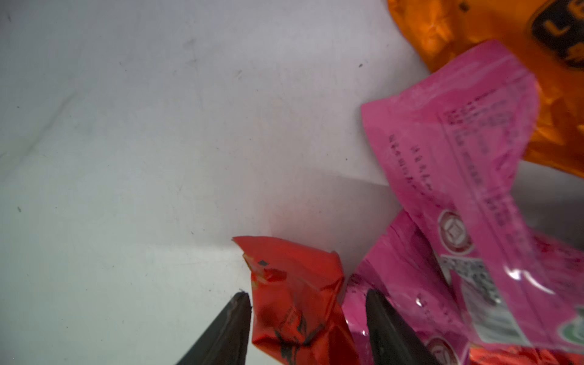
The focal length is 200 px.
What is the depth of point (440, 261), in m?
0.083
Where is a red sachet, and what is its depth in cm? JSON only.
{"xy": [301, 332], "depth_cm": 8.3}
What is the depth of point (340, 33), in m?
0.090
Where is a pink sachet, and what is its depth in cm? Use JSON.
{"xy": [449, 133], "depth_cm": 7.1}
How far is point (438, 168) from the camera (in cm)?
7.4
